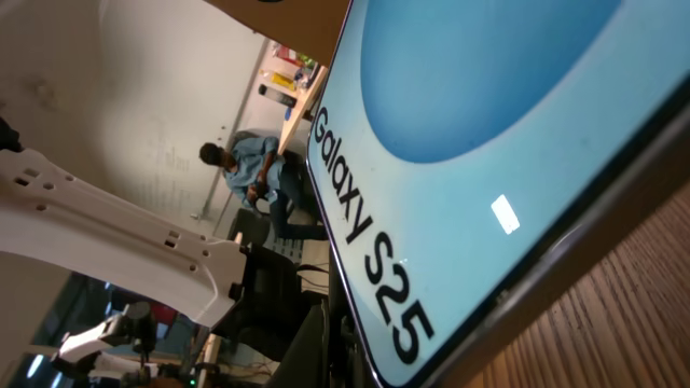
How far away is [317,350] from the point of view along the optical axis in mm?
74

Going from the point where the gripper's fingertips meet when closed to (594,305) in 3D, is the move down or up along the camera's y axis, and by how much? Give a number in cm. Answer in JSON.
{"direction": "down", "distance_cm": 2.7}

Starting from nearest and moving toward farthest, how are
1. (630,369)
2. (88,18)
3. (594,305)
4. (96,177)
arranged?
1. (630,369)
2. (594,305)
3. (88,18)
4. (96,177)

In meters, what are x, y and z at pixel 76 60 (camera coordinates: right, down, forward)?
(-1.827, -0.908, 2.377)

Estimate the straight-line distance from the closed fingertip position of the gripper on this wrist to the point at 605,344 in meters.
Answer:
0.168

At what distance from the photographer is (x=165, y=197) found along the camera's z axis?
307.3cm

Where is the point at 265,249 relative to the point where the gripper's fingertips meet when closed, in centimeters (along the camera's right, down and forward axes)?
(-7.6, 2.2, 25.5)

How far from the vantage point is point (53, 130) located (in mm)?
2673

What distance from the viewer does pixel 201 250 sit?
0.301m

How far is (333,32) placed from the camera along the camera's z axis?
0.670 meters

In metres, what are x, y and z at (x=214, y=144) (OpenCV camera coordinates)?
(-0.985, -0.370, 2.692)

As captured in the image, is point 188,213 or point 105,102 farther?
point 188,213

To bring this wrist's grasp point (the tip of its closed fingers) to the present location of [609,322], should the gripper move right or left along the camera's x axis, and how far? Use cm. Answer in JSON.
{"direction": "right", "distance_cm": 14.1}

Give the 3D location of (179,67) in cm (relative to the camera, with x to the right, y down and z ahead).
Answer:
(-111.1, -86.0, 237.9)

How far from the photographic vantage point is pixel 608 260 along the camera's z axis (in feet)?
0.631

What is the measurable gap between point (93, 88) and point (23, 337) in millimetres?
2334

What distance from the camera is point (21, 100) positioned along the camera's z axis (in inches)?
99.38

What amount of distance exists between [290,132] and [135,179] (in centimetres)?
164.4

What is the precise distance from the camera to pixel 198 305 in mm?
290

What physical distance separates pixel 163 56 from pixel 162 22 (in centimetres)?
22.2

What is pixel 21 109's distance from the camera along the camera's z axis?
2562 mm

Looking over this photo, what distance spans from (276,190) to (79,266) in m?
2.247

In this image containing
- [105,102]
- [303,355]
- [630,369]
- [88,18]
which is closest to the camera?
[303,355]

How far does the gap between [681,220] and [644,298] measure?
4.2 centimetres

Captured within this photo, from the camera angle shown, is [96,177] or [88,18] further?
[96,177]

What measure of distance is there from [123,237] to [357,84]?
10.57 inches

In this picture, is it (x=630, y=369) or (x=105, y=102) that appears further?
(x=105, y=102)
